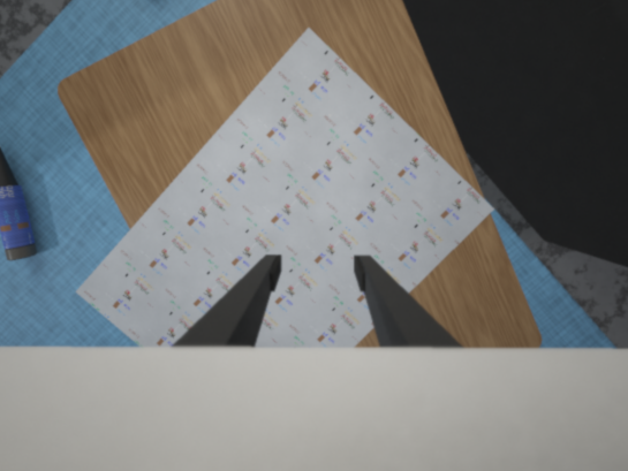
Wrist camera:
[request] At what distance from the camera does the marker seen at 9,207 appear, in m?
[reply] 0.225 m.
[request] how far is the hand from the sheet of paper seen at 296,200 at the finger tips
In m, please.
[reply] 0.106 m.
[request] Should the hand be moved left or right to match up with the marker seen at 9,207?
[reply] Left.
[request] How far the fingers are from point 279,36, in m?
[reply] 0.184 m.
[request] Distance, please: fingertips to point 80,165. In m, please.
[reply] 0.229 m.
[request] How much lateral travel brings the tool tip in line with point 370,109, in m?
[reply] Right: 0.042 m.
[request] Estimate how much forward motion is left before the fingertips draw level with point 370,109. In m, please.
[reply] 0.105 m.
